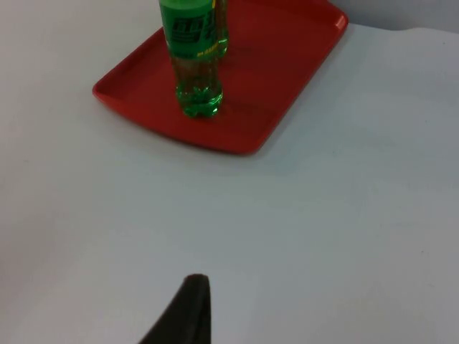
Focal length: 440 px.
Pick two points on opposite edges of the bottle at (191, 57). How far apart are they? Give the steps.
Actual span ≈ 5.5 cm
Endpoints: (170, 59), (217, 56)
Span in pixels = √((217 - 170)² + (59 - 56)²) = 47 px
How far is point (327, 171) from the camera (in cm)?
50.9
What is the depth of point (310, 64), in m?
0.637
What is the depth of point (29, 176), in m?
0.523
